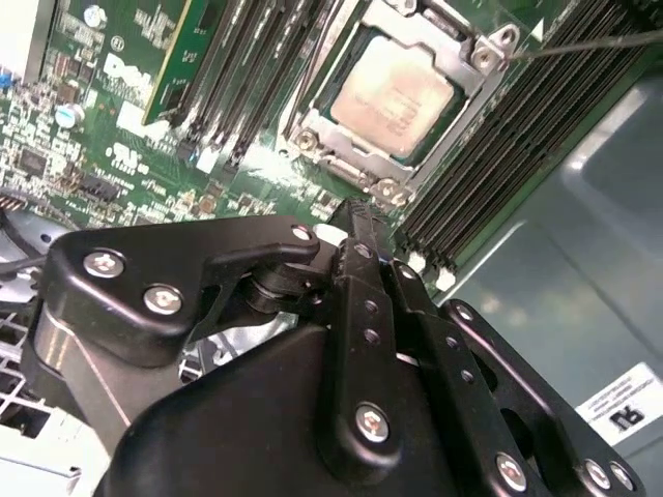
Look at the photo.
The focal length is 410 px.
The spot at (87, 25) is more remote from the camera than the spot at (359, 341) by 86 mm.
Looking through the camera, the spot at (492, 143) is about 194 mm away.
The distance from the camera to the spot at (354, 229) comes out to 143 mm.
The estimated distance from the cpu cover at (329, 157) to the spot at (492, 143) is 77 mm.
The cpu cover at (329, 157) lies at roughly 192 mm from the camera.
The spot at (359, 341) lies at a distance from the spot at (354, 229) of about 68 mm.
